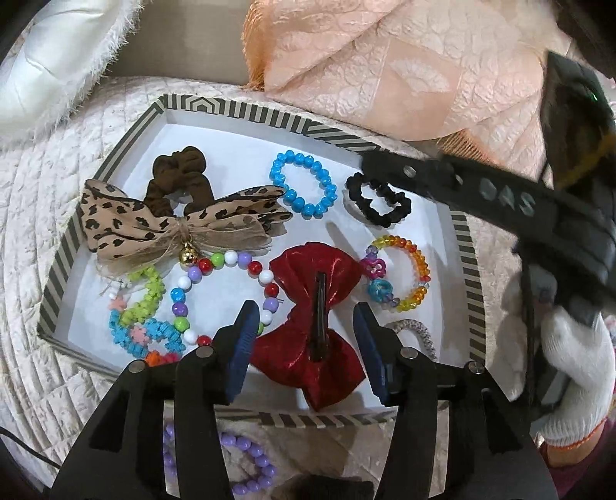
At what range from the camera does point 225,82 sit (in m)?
0.28

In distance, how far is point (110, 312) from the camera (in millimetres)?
115

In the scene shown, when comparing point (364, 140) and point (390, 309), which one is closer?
point (390, 309)

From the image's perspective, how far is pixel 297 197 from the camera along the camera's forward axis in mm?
195

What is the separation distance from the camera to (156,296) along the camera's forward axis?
126mm

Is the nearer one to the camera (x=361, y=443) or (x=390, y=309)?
(x=361, y=443)

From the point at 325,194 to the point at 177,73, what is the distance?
1.073 ft

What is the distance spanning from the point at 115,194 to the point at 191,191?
0.183 feet

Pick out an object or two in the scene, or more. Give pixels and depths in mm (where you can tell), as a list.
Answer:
- brown scrunchie (181,181): 145 mm
- striped-rim tray (270,117): 191 mm
- black scrunchie (379,206)
- blue bead bracelet (304,189)
- leopard bow (173,227): 131 mm
- purple bead bracelet (246,465)

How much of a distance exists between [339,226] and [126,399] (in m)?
0.18

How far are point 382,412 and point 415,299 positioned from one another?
0.10m

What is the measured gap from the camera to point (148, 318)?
12.0 centimetres

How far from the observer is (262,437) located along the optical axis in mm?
116

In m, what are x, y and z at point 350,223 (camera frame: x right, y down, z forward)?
(0.040, -0.025, 0.201)

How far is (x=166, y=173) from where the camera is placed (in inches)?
5.65

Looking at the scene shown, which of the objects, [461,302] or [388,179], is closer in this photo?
[388,179]

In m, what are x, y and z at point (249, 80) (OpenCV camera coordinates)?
(-0.078, -0.241, 0.263)

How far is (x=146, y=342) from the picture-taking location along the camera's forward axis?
4.40 inches
